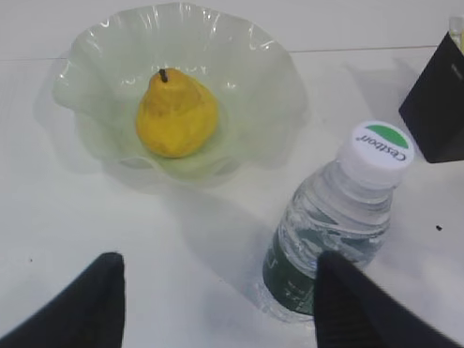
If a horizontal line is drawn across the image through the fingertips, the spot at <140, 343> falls below it.
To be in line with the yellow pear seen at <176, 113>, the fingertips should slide 32 millimetres left.
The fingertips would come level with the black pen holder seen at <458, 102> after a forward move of 296 millimetres.
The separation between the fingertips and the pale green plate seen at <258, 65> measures 362 millimetres.
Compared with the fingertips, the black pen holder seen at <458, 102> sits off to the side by 209 millimetres right.
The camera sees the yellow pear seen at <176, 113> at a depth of 372 millimetres.
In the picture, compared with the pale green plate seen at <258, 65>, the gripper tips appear lower.
